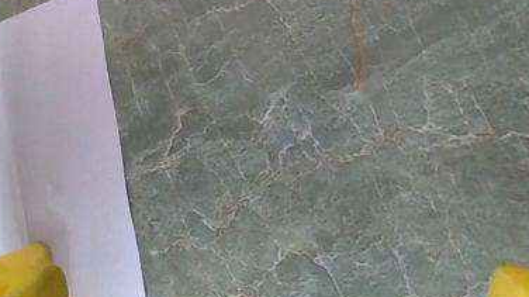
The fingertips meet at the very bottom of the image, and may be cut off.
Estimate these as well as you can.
Looking at the image, does the paper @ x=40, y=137 sit to the right of the end effector? Yes or no?
=> No
How deep is the paper relative to the fingertips, in the gripper's pointing direction, in meters? Reply in plain English.
=> The along-axis distance from the fingertips to the paper works out to 0.165 metres.
